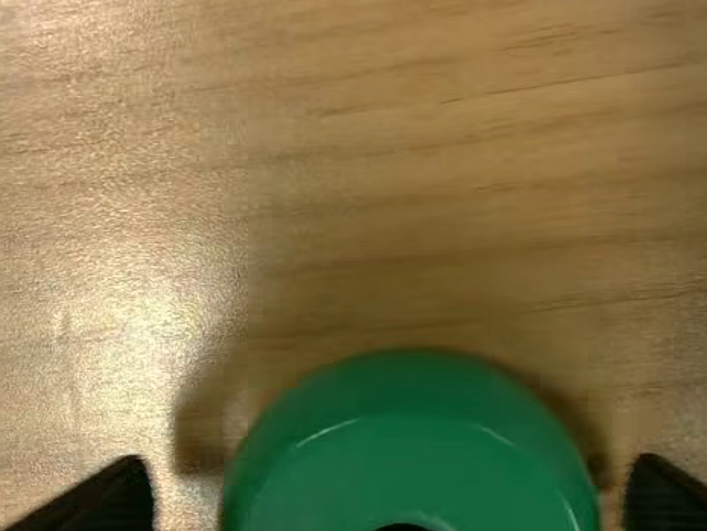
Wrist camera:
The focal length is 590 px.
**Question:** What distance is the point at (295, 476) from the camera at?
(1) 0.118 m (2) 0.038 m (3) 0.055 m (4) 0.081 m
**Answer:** 4

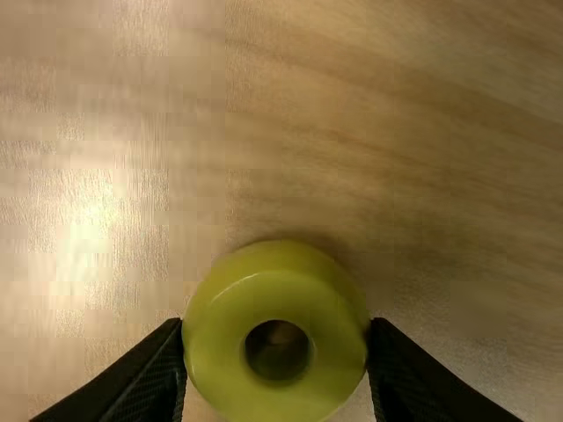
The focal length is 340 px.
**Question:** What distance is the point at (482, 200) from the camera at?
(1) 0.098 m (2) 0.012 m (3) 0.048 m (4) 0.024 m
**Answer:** 1

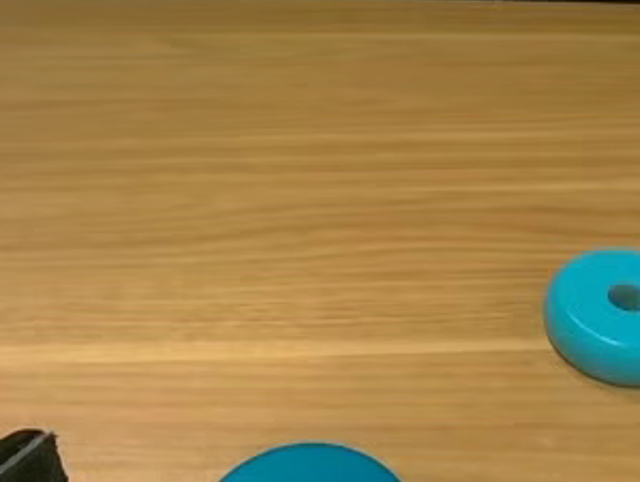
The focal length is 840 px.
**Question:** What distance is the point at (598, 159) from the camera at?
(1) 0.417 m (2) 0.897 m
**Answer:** 1

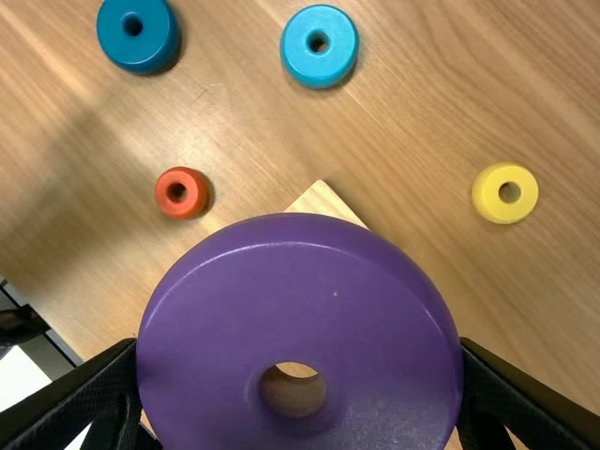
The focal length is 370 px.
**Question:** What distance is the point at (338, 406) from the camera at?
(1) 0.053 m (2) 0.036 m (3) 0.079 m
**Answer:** 3

